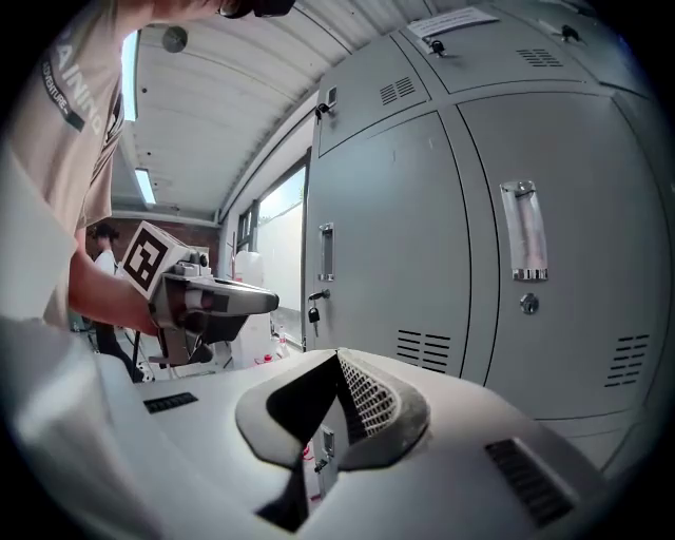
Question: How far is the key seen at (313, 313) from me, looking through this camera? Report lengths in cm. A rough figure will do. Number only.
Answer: 29

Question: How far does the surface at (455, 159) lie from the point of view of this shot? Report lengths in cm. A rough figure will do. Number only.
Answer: 15

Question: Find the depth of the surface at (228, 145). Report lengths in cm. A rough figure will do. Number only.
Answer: 159

